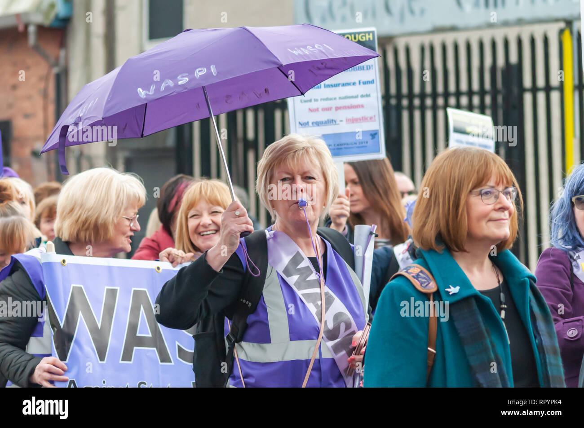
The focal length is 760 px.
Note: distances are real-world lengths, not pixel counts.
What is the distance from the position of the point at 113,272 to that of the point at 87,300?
0.23 metres

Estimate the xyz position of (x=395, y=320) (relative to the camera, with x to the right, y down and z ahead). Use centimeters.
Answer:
(36, 38, 268)

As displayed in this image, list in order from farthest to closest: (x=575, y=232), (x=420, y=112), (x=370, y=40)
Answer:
(x=420, y=112), (x=370, y=40), (x=575, y=232)

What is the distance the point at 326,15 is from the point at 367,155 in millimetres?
6878

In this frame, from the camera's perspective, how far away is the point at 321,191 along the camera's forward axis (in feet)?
11.1

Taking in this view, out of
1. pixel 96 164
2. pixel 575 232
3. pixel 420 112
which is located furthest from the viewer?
pixel 96 164

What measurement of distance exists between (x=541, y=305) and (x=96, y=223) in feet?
7.60

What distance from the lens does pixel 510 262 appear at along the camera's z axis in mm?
2998

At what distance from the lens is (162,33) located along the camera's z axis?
1339cm

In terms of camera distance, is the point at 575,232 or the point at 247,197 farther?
the point at 247,197

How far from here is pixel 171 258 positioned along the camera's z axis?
424 cm

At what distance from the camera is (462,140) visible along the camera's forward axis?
19.7ft

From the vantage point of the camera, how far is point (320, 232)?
3.50 metres

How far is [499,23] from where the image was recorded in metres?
10.8

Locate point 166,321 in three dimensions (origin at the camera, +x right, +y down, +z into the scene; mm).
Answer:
(-498, 427, 3039)

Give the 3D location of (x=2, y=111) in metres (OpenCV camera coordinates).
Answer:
(-5.49, -1.95, 14.50)

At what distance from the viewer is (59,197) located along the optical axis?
419cm

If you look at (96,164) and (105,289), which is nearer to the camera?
(105,289)

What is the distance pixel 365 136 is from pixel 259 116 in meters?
6.10

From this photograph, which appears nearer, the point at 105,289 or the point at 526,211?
the point at 105,289

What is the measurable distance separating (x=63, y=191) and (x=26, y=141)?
35.5 ft

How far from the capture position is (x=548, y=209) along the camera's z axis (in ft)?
30.3

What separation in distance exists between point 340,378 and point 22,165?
1090 cm
